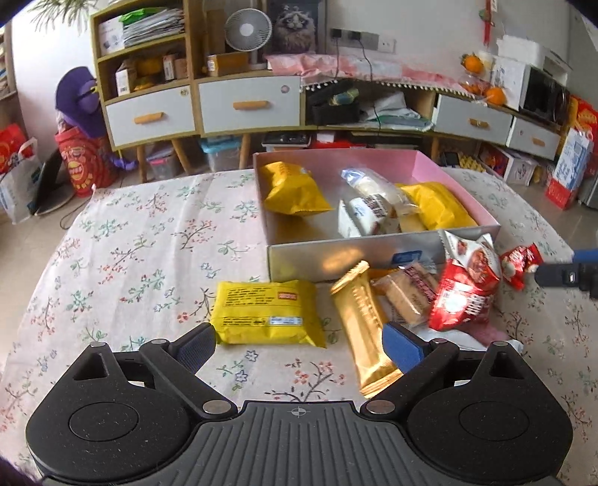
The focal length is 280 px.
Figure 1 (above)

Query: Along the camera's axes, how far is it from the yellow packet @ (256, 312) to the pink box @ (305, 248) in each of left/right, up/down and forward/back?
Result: 36 mm right, 47 mm up and 16 mm forward
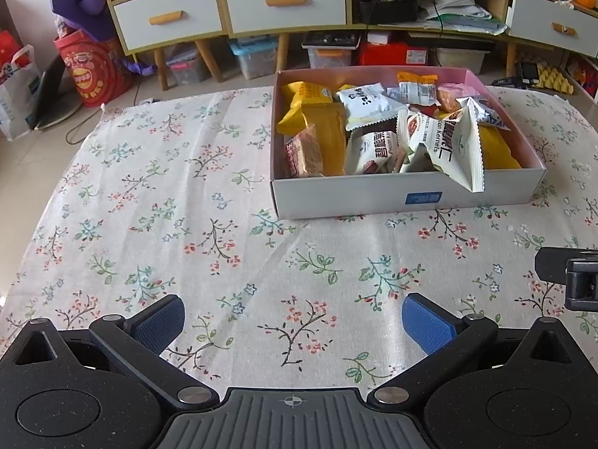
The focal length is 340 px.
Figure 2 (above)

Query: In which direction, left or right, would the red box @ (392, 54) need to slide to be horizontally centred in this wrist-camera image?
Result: left
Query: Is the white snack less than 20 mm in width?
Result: nope
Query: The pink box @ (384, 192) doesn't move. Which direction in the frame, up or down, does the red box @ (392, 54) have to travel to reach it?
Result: down
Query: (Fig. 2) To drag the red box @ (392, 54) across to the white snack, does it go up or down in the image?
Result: down
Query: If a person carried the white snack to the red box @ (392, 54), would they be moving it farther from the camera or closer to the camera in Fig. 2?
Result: farther
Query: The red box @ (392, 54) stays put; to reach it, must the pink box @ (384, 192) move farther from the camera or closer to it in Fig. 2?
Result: farther
